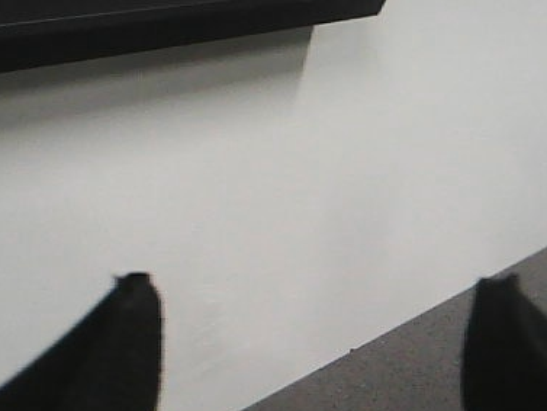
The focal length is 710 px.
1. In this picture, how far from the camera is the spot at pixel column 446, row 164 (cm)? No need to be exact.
64 cm
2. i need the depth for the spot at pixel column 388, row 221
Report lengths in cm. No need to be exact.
61 cm
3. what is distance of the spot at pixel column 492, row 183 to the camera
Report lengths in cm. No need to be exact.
69 cm
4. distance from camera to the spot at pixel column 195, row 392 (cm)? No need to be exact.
54 cm
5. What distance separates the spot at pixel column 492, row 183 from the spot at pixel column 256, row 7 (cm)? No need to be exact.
39 cm
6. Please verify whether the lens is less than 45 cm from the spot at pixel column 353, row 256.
nope
